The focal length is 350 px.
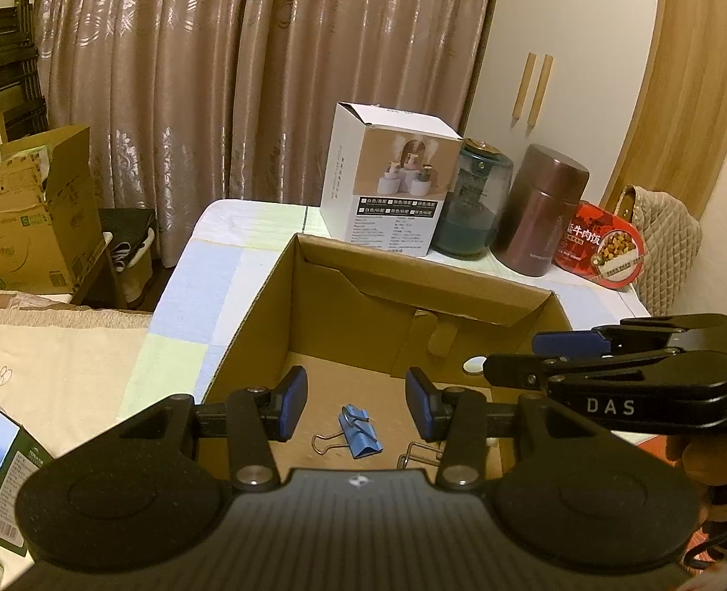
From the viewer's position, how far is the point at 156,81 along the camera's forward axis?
0.97 m

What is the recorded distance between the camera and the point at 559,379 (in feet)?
0.42

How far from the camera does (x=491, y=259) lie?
21.25 inches

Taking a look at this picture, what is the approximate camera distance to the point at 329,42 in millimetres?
1030

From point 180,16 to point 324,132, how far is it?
29.36 inches

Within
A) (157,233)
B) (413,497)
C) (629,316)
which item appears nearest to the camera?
(413,497)

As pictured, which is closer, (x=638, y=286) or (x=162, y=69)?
(x=638, y=286)

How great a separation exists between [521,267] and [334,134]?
34.7cm

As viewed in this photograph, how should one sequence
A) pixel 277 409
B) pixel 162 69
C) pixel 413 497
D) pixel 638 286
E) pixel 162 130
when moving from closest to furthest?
pixel 413 497 → pixel 277 409 → pixel 638 286 → pixel 162 69 → pixel 162 130

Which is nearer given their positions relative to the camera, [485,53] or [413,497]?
[413,497]

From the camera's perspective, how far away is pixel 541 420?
3.02 inches

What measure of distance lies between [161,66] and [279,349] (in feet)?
4.25

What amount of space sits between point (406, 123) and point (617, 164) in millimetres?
515

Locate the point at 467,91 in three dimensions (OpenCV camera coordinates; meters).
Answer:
(0.407, -0.785, 1.148)

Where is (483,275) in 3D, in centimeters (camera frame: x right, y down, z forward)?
(9.0, -1.5, 25.2)

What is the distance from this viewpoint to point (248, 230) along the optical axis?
0.47 meters

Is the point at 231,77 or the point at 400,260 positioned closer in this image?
the point at 400,260

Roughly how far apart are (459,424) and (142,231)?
56.26 inches

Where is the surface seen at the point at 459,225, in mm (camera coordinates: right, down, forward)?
(137, -99, 480)

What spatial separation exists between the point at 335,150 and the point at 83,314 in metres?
0.66

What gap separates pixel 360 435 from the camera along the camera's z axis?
26.0 centimetres

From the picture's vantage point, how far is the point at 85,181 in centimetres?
70.3

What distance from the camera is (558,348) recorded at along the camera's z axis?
20.2 cm
